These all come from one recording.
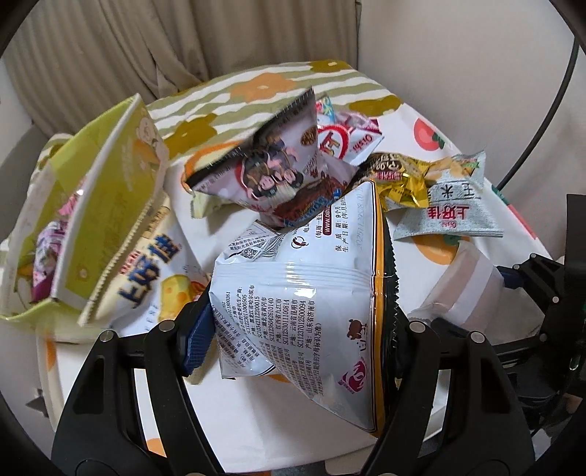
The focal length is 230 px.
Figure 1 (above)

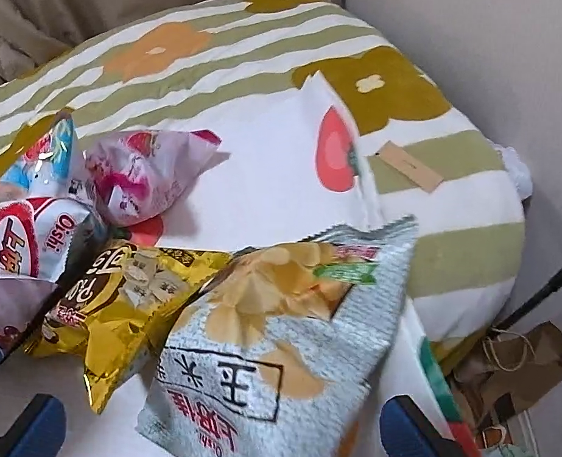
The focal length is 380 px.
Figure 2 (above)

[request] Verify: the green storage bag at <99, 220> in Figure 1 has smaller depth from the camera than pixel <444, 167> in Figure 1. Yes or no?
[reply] Yes.
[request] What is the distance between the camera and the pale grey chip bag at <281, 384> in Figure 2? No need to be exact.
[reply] ~108 millimetres.
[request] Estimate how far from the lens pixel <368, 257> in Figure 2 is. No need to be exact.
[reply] ~136 millimetres.
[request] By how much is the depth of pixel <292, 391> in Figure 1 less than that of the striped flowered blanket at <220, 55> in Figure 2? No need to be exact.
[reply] 601 millimetres.
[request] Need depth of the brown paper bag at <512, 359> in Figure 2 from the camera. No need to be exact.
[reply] ~546 millimetres.
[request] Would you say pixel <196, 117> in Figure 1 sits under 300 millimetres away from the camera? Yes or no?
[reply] No.
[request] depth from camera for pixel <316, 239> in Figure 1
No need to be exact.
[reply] ~84 millimetres.
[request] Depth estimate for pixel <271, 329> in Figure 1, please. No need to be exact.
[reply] ~74 millimetres.
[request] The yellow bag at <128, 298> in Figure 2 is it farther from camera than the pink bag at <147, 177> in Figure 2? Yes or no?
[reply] No.
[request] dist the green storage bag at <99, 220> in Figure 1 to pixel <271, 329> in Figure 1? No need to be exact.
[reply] ~201 millimetres.
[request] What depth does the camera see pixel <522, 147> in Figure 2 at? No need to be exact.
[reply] ~608 millimetres.
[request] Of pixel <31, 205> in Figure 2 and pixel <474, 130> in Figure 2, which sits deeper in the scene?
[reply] Pixel <474, 130> in Figure 2.
